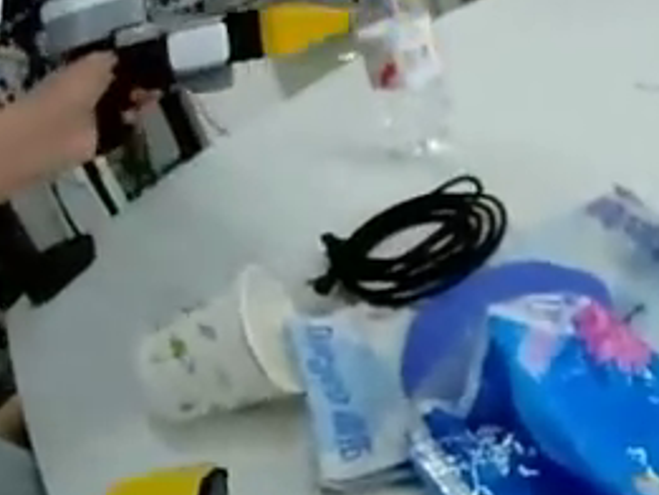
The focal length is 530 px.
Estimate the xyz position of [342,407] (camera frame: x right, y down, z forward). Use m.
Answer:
(0.003, 0.074, 0.242)

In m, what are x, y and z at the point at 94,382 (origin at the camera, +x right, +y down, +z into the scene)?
(-0.183, 0.097, 0.365)

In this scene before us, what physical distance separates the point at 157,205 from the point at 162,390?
354 mm

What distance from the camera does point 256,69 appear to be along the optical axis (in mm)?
2050

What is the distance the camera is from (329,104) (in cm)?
63.5

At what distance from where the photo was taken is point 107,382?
1.181 feet

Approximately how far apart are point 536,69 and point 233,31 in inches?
14.55

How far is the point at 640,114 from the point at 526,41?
280 mm

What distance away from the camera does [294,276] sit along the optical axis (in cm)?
36.9

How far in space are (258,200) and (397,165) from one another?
0.440 ft

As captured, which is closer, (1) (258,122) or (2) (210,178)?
(2) (210,178)

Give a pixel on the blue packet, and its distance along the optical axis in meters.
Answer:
(609, 463), 0.146 meters

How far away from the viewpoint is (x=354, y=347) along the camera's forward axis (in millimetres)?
278

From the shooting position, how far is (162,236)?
1.681 ft

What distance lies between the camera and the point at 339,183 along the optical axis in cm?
45.6

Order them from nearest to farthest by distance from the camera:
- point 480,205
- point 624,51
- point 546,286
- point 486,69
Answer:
1. point 546,286
2. point 480,205
3. point 624,51
4. point 486,69

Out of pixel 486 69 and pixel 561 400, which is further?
pixel 486 69

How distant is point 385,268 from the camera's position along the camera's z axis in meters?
0.301
